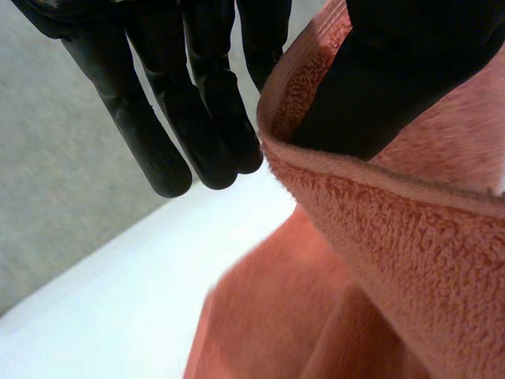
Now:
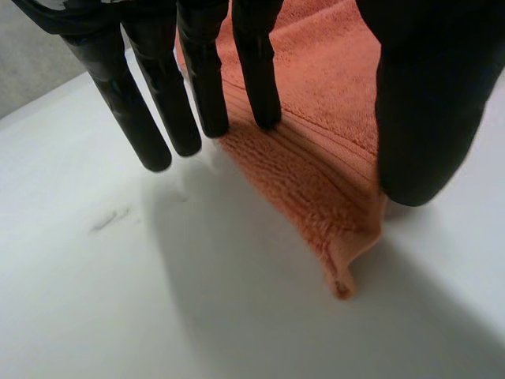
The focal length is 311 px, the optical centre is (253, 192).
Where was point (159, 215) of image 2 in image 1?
out of view
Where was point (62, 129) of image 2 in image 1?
[51, 358]
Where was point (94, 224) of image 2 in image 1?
out of view
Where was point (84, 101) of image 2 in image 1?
[77, 312]
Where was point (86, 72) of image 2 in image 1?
[87, 258]
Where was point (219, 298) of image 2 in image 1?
out of view
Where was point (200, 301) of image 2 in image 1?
out of view
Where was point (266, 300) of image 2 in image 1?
out of view
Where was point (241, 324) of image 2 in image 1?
out of view
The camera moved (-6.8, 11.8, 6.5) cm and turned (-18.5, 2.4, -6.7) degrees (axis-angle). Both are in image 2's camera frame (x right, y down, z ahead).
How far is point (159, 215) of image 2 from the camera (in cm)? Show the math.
Match in image 1: out of view, so can't triangulate
Depth ≈ 16.4 cm
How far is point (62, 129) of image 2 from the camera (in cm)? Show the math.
Match in image 1: (51, 358)
Lens distortion: small
With the camera's turn undone = (51, 358) rotated by (18.5, -2.4, 6.7) degrees = (42, 225)
Parallax in y = 225 - 129 = 96 px
Pixels from centre = 225 - 192 = 33 px
Depth = (focal length × move down - pixels from centre × move ahead) / parallax = (311 × 11.8 - 33 × 6.5) / 96 = (3669.8 - 214.5) / 96 = 3455.3 / 96 = 36.0 cm
